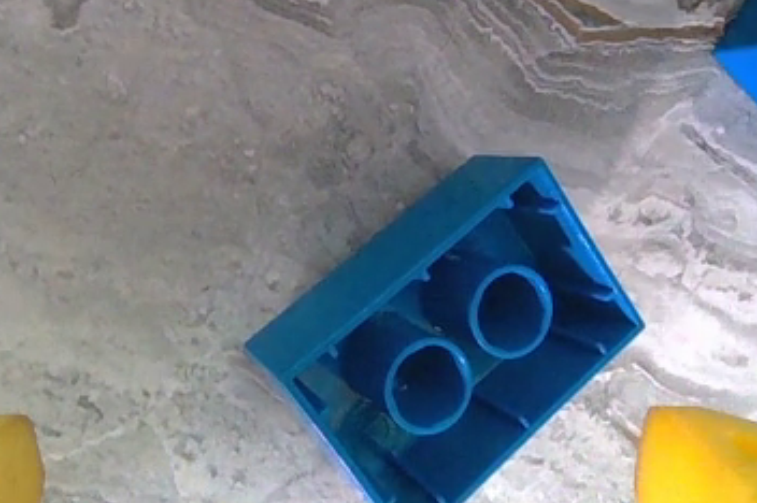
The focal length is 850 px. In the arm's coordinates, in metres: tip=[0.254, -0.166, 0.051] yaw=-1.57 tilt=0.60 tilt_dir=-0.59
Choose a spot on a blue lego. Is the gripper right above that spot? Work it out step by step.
Blue lego: pixel (437, 349)
Spot straight below the gripper: (286, 415)
Offset right in the image ≈ 0.022 m
Offset up in the image ≈ 0.007 m
Image right, in the arm's axes = (cos(yaw), sin(yaw)) = (cos(-1.57), sin(-1.57)) = (0.001, -1.000)
Image up, in the arm's axes = (-sin(yaw), cos(yaw)) = (1.000, 0.001)
Move = offset right × image right + offset up × image up = 0.022 × (0.001, -1.000) + 0.007 × (1.000, 0.001) = (0.007, -0.022) m
Goal = tip + move = (0.254, -0.166) + (0.007, -0.022) = (0.261, -0.188) m
Distance to move = √(0.007² + (-0.022)²) = 0.023 m
Lined up (within 0.02 m)? 0.023 ≥ 0.02, so no
